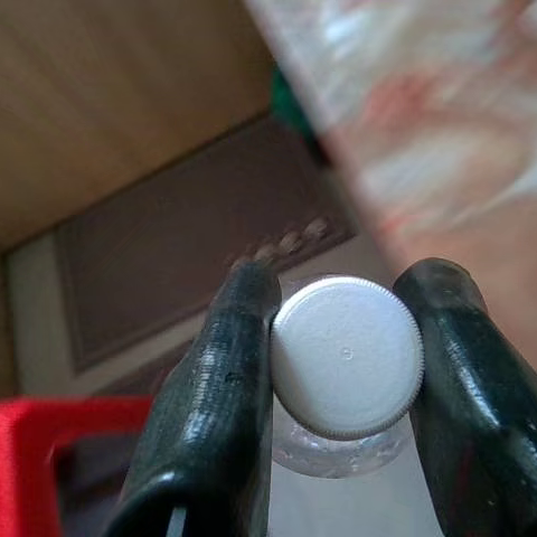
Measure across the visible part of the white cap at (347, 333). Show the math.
Actual size: about 2.8 cm
Edges: (347, 276), (347, 439)
Size in pixels = 439 - 276 = 163 px
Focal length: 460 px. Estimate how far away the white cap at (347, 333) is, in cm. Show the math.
Depth = focal length * actual size / size in pixels = 460 * 2.8 / 163 = 7.9 cm
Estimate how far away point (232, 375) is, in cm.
6.3
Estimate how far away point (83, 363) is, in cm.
110.4
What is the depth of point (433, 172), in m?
0.231
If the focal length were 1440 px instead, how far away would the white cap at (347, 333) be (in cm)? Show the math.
Depth = focal length * actual size / size in pixels = 1440 * 2.8 / 163 = 24.7 cm
